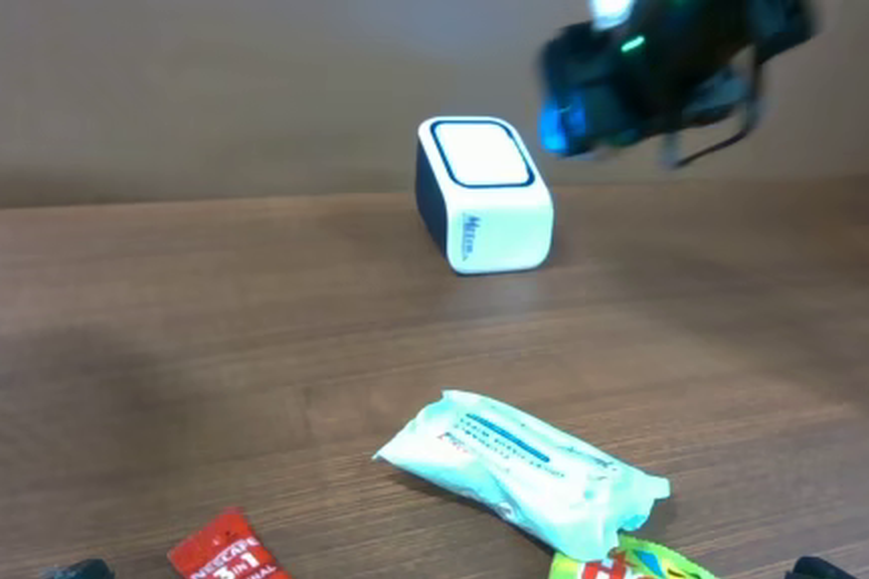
est. length of the light blue packet:
0.120 metres
